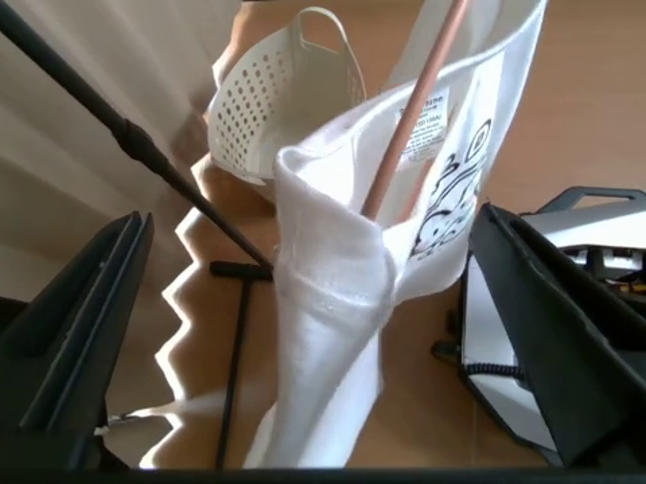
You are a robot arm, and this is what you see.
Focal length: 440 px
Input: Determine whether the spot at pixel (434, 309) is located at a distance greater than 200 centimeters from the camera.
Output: Nope.
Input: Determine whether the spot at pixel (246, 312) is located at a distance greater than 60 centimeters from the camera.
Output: Yep.
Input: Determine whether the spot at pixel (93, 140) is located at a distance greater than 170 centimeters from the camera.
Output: Nope.
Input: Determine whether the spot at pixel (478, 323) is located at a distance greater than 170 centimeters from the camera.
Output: Nope.
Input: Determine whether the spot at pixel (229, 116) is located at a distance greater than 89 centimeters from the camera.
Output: Yep.
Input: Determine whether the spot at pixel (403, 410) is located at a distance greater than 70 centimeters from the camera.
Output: Yep.
